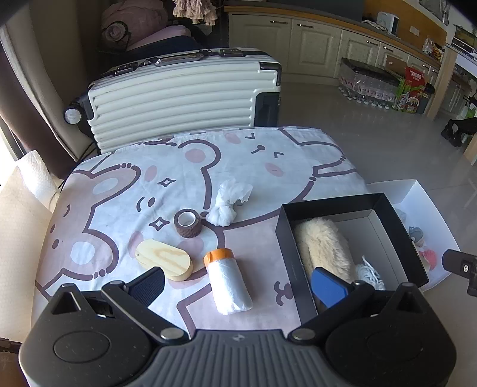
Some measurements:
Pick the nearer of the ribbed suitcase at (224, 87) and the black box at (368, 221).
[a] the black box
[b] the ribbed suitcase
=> a
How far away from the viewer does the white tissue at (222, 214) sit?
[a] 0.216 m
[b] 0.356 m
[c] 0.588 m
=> b
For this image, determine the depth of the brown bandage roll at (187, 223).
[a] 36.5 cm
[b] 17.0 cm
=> a
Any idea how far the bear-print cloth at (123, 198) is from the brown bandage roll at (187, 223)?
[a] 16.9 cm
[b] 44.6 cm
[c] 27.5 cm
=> a
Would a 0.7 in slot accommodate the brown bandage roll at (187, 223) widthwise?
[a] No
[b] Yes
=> a
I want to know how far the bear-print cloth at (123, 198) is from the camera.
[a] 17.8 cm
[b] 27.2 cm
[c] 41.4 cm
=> c
